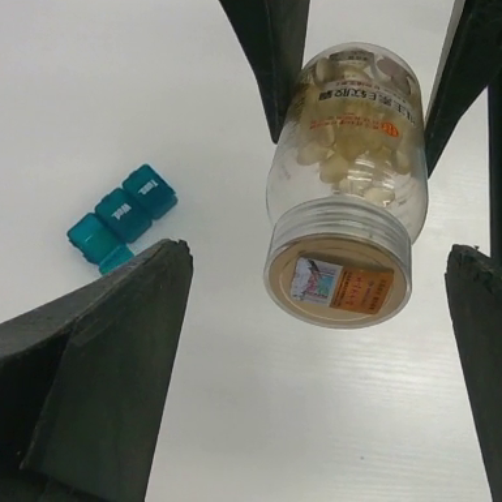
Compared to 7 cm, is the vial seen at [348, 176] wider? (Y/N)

N

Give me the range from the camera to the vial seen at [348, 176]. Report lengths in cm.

Approximately 14.2 cm

